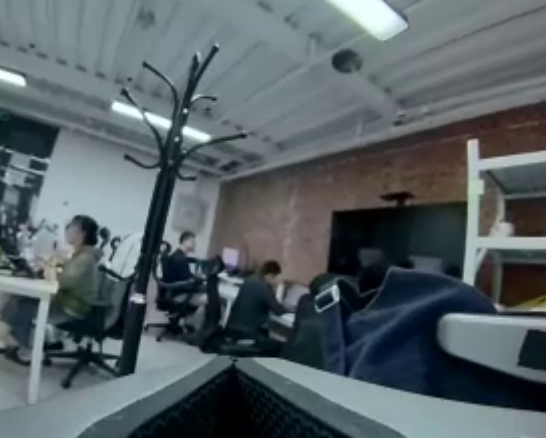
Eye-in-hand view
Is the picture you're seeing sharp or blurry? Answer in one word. Blurry
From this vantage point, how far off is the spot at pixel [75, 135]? Roughly 4.12 m from the viewpoint.
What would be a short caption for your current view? People working at desks in an office
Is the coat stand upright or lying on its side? The coat stand is upright.
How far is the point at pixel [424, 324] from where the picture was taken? Close to 0.19 m.
